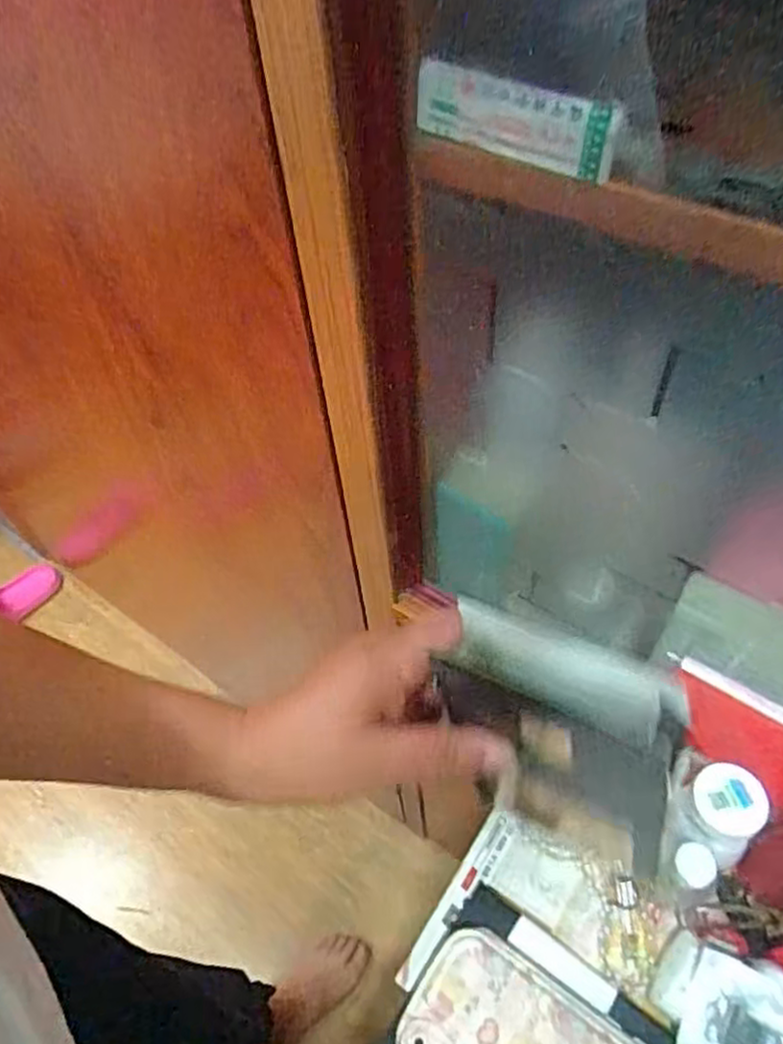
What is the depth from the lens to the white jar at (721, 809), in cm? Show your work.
Edges: (693, 776), (755, 838)
True span parallel to the image plane ~ 5.2 cm
Span in the image = sqrt((755 - 693)**2 + (838 - 776)**2) = 88 px
Focal length ~ 700 px
Distance from the camera = focal length * true span / span in the image = 700 * 5.2 / 88 = 41.4 cm
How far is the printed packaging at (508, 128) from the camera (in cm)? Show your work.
Edges: (417, 95), (615, 146)
True span parallel to the image plane ~ 7.7 cm
Span in the image = sqrt((615 - 417)**2 + (146 - 95)**2) = 204 px
Distance from the camera = focal length * true span / span in the image = 700 * 7.7 / 204 = 26.4 cm
